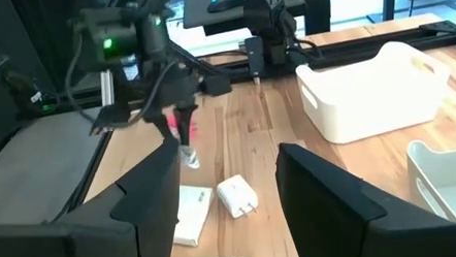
Q: If the white handled bin at pixel <373, 97> gets towed away from the middle of the image, which side goes last, left or right?
A: Left
Q: Would the white handled bin at pixel <373, 97> be in the half of this photo touching the neighbouring image if the neighbour went on the right?
A: Yes
